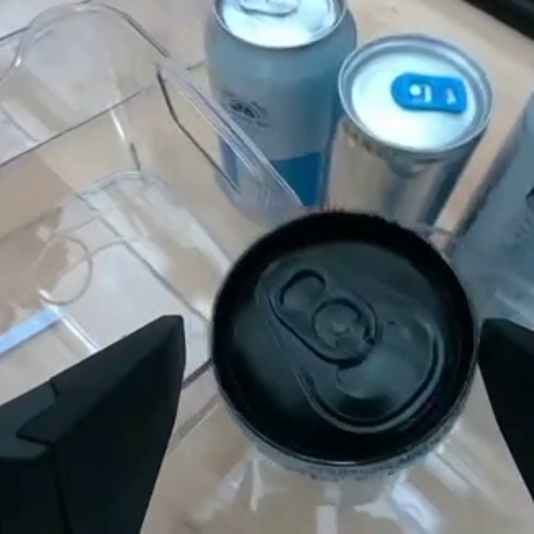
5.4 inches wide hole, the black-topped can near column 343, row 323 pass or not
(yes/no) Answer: yes
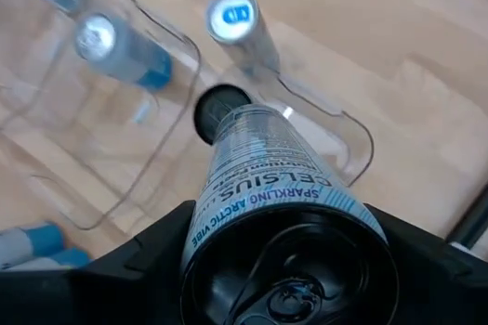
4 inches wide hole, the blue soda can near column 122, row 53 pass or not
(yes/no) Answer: yes
